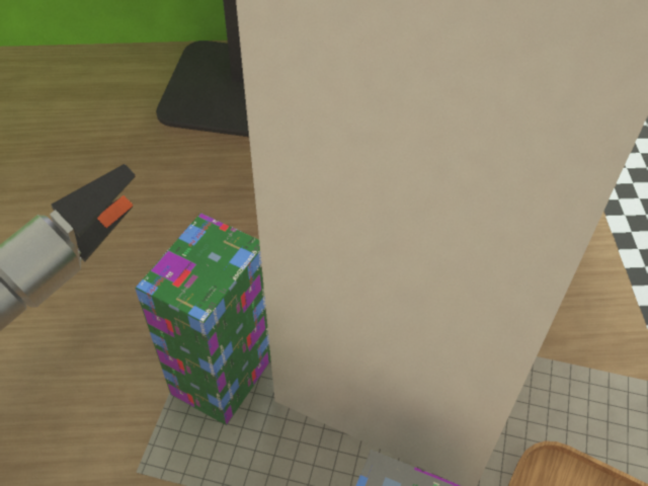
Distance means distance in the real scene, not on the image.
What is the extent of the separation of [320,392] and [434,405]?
4.60 inches

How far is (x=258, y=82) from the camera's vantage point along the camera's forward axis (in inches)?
16.06

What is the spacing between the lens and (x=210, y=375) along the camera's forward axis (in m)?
0.631

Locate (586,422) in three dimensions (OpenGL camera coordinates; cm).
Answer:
(24.7, -16.9, -70.8)

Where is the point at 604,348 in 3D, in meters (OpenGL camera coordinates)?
(0.283, -0.107, -0.758)

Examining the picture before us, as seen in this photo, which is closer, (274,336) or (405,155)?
(405,155)

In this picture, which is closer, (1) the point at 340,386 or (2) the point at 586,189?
(2) the point at 586,189

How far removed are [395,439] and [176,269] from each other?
0.804 feet

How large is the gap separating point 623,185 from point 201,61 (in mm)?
1280

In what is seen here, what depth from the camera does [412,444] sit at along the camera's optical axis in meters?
0.653

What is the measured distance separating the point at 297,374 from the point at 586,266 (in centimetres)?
36.4

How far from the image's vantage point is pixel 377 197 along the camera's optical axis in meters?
0.434

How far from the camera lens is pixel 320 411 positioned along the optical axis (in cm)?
68.9

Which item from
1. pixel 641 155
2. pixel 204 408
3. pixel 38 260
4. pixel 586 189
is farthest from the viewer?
pixel 641 155

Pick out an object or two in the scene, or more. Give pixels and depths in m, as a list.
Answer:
- box (209, 316): 0.565 m

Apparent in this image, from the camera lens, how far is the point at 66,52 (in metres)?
1.043

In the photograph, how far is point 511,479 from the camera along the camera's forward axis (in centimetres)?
66.1

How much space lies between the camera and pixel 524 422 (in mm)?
708
